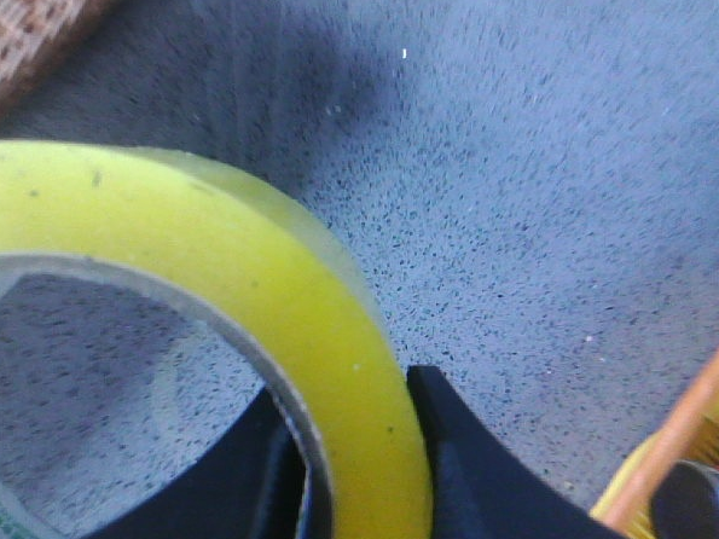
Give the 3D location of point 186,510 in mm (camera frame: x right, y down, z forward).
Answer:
(-20, 27, 68)

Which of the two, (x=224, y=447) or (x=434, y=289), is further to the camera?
(x=434, y=289)

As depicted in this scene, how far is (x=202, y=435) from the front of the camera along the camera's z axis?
281mm

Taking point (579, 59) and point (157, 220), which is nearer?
point (157, 220)

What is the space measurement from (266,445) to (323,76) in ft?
0.893

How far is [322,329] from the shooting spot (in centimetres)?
7.7

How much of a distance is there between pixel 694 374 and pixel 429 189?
0.558 ft

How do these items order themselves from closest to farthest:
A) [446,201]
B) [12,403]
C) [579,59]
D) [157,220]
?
[157,220], [12,403], [446,201], [579,59]

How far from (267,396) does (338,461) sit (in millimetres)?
22

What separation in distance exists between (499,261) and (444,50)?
4.93 inches

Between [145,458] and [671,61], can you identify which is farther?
[671,61]

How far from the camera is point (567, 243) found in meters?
0.322

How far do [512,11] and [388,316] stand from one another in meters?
0.196

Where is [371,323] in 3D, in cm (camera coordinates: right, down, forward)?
(0.2, 0.7, 8.0)

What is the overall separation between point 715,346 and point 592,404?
0.257 ft

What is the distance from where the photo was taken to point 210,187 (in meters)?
0.072

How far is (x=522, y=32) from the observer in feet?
1.140

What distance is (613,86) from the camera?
0.347m

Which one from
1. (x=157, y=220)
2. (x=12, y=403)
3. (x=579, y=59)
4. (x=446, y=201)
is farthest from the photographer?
(x=579, y=59)

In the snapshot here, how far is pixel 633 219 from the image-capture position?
13.00 inches

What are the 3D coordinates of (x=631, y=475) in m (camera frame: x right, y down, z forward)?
(0.107, 0.081, 0.239)

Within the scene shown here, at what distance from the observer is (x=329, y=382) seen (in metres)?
0.078

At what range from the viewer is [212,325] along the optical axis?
0.075 m
